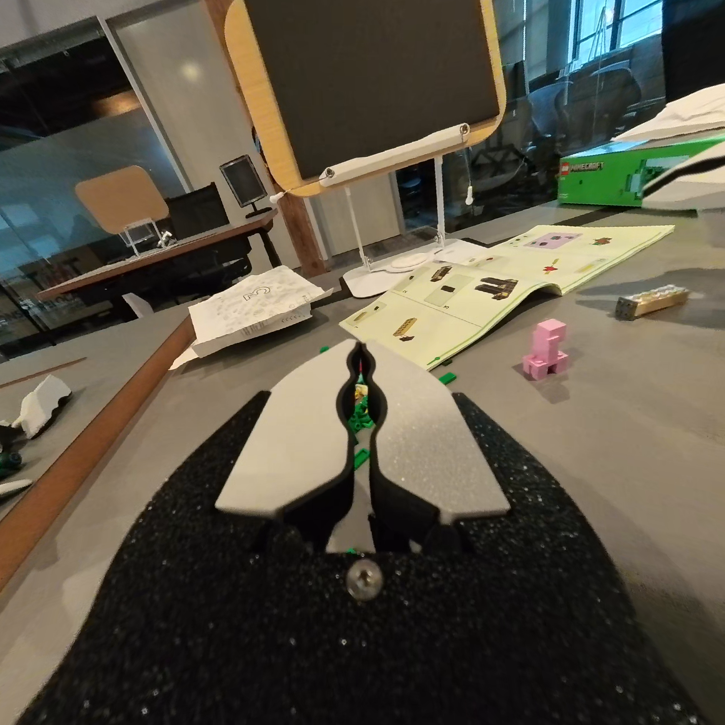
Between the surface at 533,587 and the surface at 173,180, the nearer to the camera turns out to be the surface at 533,587.
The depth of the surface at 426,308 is 1.2 feet.
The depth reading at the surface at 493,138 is 11.2 feet.
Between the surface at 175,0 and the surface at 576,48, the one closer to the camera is the surface at 175,0.
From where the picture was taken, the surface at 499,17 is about 15.6 feet away.
